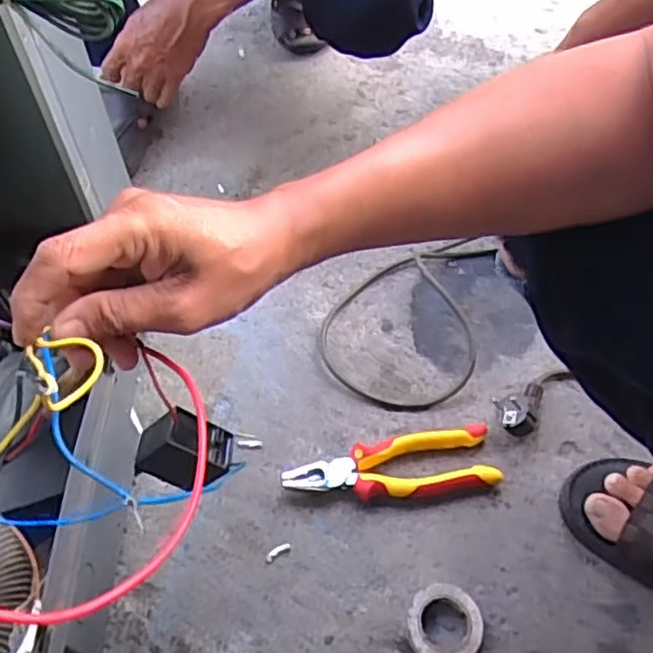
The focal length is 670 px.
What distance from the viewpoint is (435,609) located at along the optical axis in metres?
0.585

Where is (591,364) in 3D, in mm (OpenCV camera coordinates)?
(158, 22, 407)

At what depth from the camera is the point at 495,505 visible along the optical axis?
0.638 metres

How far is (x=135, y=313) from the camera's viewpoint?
0.318 m

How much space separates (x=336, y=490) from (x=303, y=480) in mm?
32

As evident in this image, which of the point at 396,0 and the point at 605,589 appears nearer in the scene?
the point at 605,589

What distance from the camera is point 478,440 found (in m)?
0.661

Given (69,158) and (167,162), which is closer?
(69,158)

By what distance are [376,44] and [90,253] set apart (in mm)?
583

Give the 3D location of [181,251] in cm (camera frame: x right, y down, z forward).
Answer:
(-6.8, -3.5, 31.1)

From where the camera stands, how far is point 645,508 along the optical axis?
0.595 m

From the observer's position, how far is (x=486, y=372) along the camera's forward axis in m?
0.717

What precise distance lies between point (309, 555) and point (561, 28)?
95.2 cm

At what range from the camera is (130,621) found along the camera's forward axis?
0.591m

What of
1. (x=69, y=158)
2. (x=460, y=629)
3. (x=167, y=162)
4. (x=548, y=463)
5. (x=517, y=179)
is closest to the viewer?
(x=517, y=179)

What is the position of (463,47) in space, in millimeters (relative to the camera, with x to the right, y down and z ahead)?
(223, -453, 1055)

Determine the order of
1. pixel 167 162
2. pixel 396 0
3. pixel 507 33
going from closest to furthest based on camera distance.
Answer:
pixel 396 0
pixel 167 162
pixel 507 33

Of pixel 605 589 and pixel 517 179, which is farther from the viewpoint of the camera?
pixel 605 589

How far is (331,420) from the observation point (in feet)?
2.254

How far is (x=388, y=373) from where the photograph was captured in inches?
28.27

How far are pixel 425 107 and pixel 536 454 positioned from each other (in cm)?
56.2

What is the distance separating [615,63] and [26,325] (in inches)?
12.46

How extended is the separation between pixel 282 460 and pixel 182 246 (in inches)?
15.57
